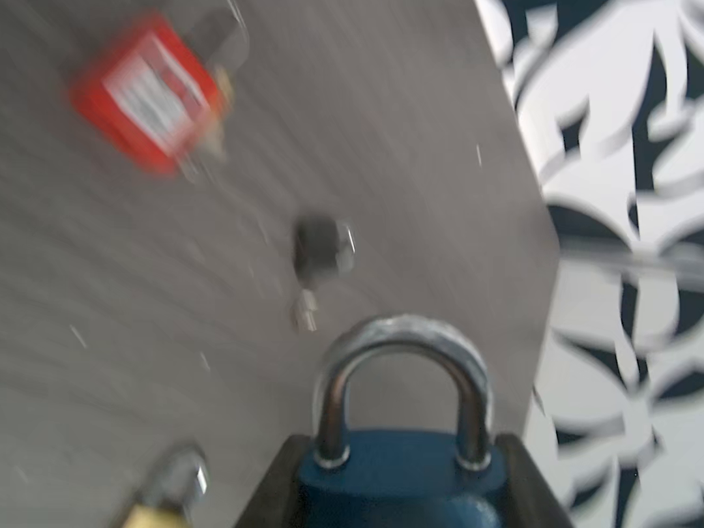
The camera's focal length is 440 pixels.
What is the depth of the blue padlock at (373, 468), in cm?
8.2
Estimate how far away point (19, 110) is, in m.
0.162
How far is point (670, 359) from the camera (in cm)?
70.2
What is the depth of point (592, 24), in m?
0.494
